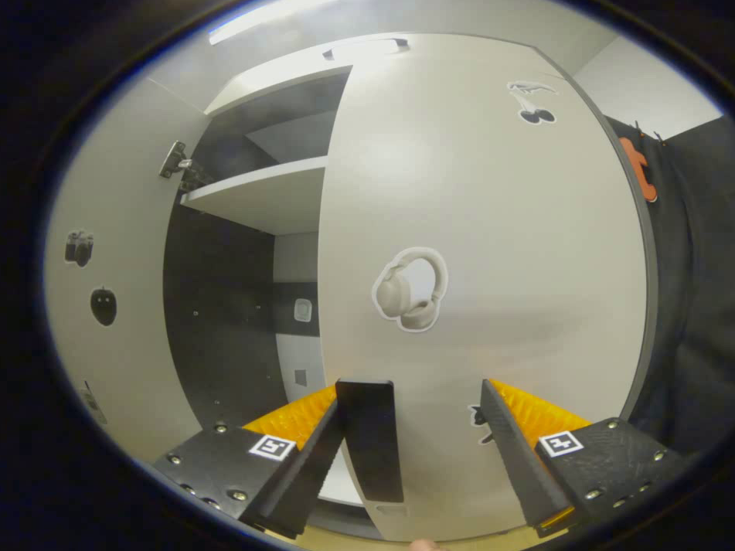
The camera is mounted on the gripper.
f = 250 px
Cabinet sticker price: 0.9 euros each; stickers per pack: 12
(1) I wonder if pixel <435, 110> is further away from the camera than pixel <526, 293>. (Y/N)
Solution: Y
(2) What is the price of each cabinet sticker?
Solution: 0.9 euros
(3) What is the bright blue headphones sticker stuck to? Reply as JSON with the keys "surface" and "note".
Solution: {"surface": "the pale cabinet door", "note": "The headphones sticker is grey and white, not bright blue."}
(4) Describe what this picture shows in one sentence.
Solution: A fisheye view shows a two-jawed gripper in front of a pale cabinet decorated with stickers, with one side open to show shelving inside.
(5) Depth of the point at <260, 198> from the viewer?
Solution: 0.273 meters
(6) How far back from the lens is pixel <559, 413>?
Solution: 0.069 meters
